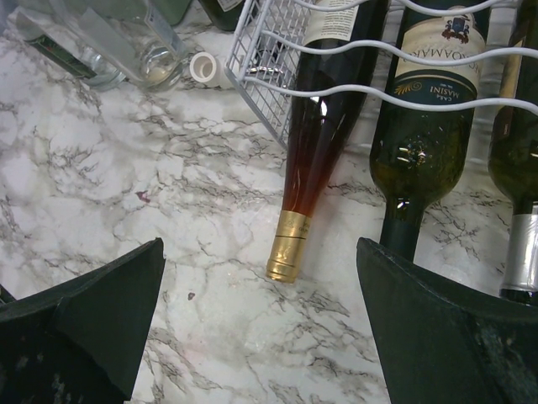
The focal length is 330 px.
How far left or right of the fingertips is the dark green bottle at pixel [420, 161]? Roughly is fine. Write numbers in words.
twelve centimetres right
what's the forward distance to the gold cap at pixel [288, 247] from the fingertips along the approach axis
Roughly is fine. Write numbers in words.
eight centimetres
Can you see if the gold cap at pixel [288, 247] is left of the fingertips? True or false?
false
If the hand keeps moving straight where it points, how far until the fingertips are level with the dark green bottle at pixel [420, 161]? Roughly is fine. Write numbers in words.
eleven centimetres
